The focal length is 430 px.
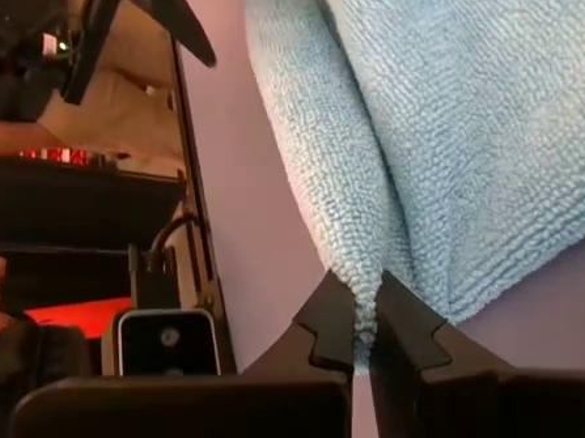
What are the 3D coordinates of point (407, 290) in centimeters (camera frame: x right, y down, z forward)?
(2.4, 1.5, 8.8)

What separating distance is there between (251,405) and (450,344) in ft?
0.138

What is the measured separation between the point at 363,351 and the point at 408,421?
0.080 ft

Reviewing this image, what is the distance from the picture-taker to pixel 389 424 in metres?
0.073

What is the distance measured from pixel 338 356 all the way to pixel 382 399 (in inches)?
0.83

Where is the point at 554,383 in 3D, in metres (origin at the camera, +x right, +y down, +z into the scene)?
(0.021, 0.013, 0.033)

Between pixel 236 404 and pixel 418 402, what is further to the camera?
pixel 418 402

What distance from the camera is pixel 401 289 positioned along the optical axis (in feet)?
0.293

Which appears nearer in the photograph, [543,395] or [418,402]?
[543,395]

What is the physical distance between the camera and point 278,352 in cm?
6.4

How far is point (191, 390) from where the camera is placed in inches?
1.35

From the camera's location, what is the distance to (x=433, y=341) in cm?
6.6

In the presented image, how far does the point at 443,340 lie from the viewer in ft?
0.218

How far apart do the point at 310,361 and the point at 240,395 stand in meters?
0.028

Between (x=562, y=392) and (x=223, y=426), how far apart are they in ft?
0.090

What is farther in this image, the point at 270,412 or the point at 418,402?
the point at 418,402

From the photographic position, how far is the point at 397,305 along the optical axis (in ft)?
0.265

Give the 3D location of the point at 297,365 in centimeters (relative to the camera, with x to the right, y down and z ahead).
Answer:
(0.1, 2.1, 6.0)

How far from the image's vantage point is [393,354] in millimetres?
70

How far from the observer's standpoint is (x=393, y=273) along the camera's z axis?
0.101 meters

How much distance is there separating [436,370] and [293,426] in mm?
31
